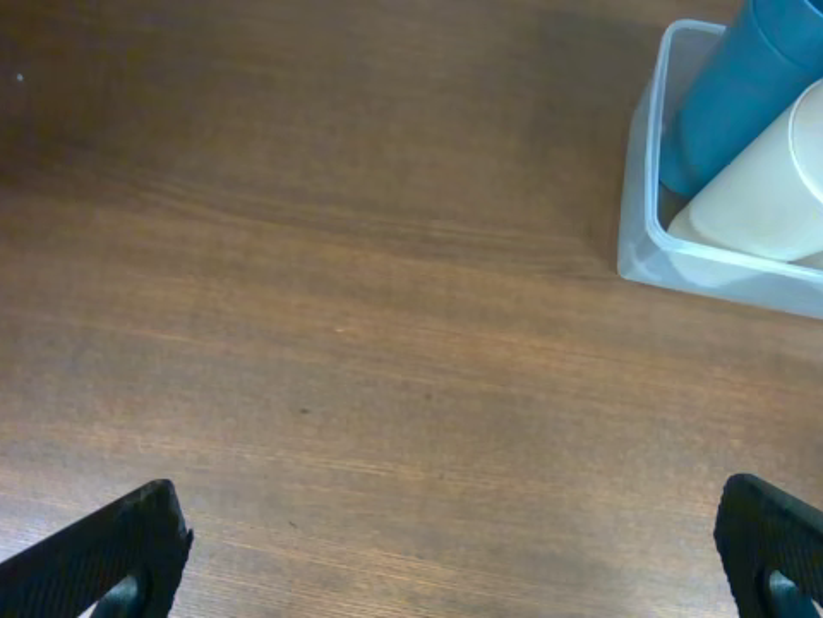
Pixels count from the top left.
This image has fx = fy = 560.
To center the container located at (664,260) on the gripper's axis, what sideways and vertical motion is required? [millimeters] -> It's 143 mm to the right and 66 mm down.
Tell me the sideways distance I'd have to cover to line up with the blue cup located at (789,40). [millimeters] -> My estimate is 182 mm to the right.
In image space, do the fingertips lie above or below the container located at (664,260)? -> In the camera image, the fingertips are below the container located at (664,260).
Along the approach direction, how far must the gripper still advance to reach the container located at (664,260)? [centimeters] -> 28.9 cm along the approach axis.
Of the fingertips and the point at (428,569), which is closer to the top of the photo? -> The fingertips are nearer the top of the photo than the point at (428,569).
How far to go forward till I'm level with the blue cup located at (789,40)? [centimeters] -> Around 26.5 cm to go.
